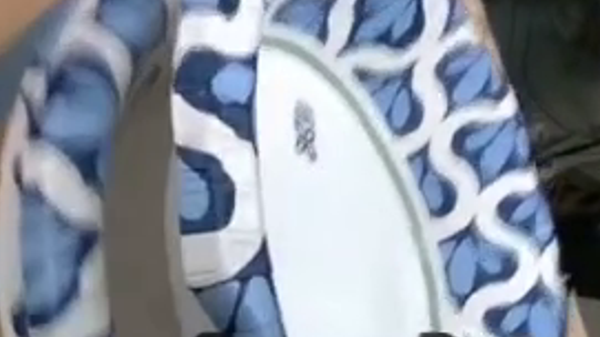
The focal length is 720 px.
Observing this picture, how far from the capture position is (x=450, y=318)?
9.55 inches

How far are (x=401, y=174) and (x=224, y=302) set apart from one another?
0.471 feet

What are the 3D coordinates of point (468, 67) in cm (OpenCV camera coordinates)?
(5.3, -3.1, 23.6)

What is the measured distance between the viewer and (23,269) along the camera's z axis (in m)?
0.108

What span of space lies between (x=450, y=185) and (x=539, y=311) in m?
0.051

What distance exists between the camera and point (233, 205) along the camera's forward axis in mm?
112

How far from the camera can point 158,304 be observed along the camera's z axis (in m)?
0.115

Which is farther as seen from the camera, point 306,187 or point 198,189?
point 306,187

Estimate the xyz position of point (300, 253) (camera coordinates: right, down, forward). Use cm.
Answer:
(0.0, 2.4, 20.1)

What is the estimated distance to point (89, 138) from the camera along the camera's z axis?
0.117 m

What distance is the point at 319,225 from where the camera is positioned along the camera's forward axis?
0.209 m

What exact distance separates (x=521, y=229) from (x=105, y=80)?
16.6cm

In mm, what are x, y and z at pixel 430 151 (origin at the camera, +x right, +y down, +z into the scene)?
(43, -5, 244)

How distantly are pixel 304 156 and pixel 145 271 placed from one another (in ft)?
0.326

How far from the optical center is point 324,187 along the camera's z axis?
21.4 centimetres

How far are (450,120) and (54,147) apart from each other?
6.09 inches

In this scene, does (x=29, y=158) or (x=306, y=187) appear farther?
(x=306, y=187)

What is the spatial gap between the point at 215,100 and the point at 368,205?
0.393ft

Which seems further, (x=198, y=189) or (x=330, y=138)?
(x=330, y=138)

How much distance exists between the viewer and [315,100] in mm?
219

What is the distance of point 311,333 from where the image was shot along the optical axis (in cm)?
19.7
